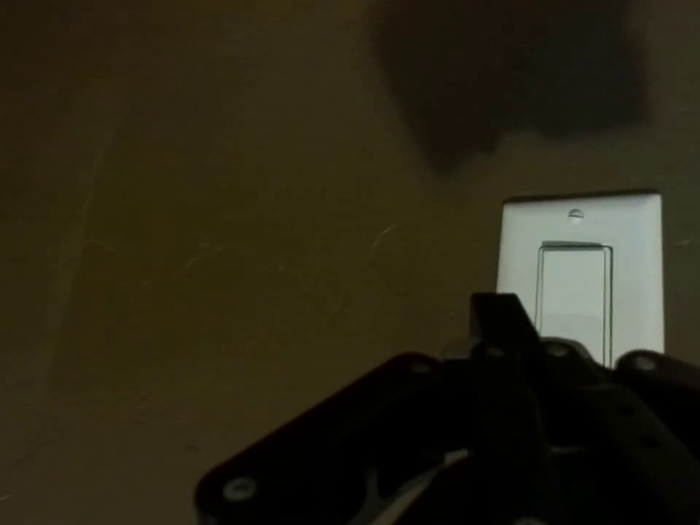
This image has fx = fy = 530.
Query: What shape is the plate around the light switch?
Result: Rectangular
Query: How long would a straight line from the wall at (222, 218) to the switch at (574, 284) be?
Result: 23.2 centimeters
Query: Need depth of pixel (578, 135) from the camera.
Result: 26.0 centimeters
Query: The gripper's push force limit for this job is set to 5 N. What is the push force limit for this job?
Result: 5 N
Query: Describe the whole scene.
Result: A dark gripper reaches in from the bottom of the view toward a white light switch on a dim, brownish wall. The wall has some faint scratches, and a dark shadow falls across its upper part.
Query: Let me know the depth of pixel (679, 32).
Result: 25.3 centimeters
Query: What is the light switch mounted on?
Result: It is on the wall.
